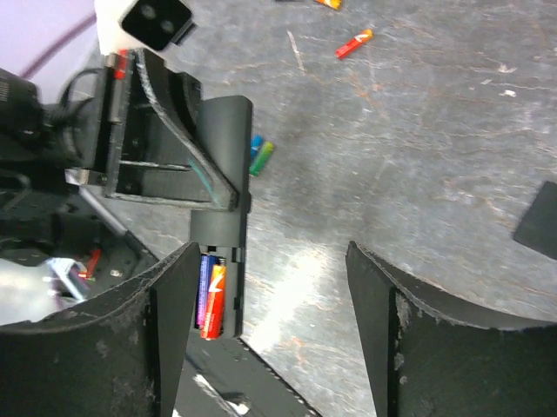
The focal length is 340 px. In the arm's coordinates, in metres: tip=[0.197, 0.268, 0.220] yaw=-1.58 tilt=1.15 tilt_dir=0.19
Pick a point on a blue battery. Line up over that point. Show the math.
Blue battery: at (207, 260)
Where the gripper would land: (359, 270)
Error right in the image ≈ -0.061 m
Error up in the image ≈ 0.001 m
Image right, in the arm's axes = (cos(yaw), sin(yaw)) = (cos(-1.58), sin(-1.58)) = (-0.009, -1.000)
Image up, in the arm's axes = (-sin(yaw), cos(yaw)) = (1.000, -0.009)
Move = error right × image right + error up × image up = -0.061 × (-0.009, -1.000) + 0.001 × (1.000, -0.009) = (0.002, 0.061) m
Target = tip + move = (0.197, 0.268) + (0.002, 0.061) = (0.199, 0.329) m
Distance to move = √(0.002² + 0.061²) = 0.061 m
Lined up to begin with (within 0.02 m)? 0.061 ≥ 0.02, so no
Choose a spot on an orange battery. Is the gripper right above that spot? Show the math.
Orange battery: at (366, 35)
Where the gripper would land: (359, 270)
Error right in the image ≈ 0.029 m
Error up in the image ≈ 0.252 m
Image right, in the arm's axes = (cos(yaw), sin(yaw)) = (cos(-1.58), sin(-1.58)) = (-0.009, -1.000)
Image up, in the arm's axes = (-sin(yaw), cos(yaw)) = (1.000, -0.009)
Move = error right × image right + error up × image up = 0.029 × (-0.009, -1.000) + 0.252 × (1.000, -0.009) = (0.252, -0.031) m
Target = tip + move = (0.197, 0.268) + (0.252, -0.031) = (0.449, 0.237) m
Distance to move = √(0.252² + (-0.031)²) = 0.254 m
Lined up (within 0.02 m)? 0.254 ≥ 0.02, so no
